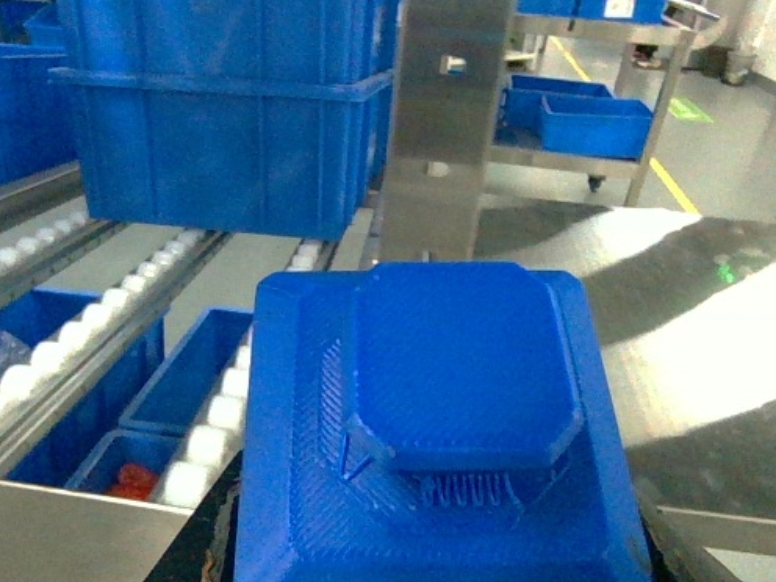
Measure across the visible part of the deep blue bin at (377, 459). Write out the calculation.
True size ≈ 4.4 cm
Edges: (245, 462), (623, 455)
Size in the image = √((623 - 245)² + (462 - 455)²) = 378 px
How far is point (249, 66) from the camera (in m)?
0.662
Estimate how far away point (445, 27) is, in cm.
29.4
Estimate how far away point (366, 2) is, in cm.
67.7
